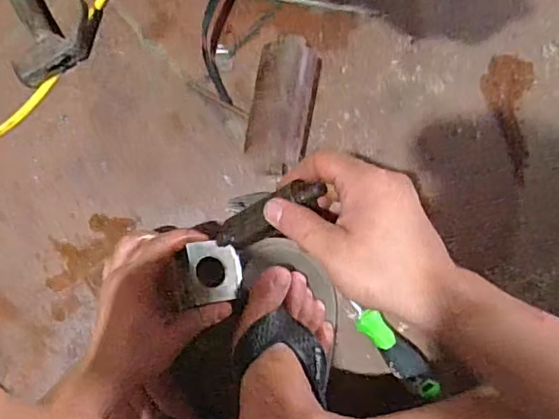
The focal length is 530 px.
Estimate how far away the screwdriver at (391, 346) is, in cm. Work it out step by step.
Edges: (351, 302), (438, 399)
Physical span parallel to the image plane ≈ 13.4 cm
Span in pixels = √((438 − 351)² + (399 − 302)²) = 130 px
Depth = focal length × physical span / span in pixels = 530 × 13.4 / 130 = 54.6 cm
